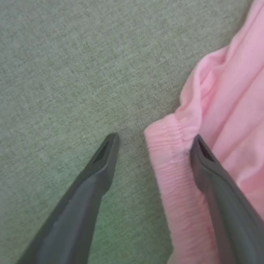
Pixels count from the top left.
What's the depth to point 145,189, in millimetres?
Approximately 100 millimetres
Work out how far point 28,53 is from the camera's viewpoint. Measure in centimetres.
Approximately 11.0 centimetres
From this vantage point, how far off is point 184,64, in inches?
Approximately 3.8 inches
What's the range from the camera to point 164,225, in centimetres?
Approximately 9.9 centimetres
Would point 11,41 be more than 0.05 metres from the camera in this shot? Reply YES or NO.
YES
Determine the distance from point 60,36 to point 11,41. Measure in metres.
Approximately 0.033 metres
